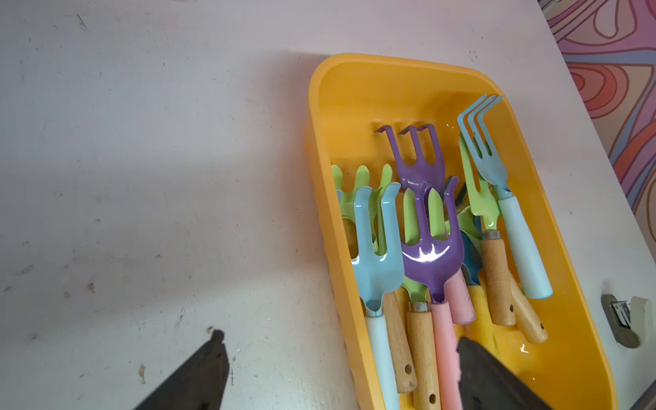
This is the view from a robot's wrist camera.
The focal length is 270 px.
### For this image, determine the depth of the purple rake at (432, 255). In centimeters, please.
~24.4 cm.

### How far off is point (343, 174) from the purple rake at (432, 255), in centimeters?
~11.2 cm.

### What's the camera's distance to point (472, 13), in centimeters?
~46.2 cm.

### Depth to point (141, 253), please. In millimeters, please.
~196 mm.

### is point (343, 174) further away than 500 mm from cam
Nope.

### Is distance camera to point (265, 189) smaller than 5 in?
Nope.

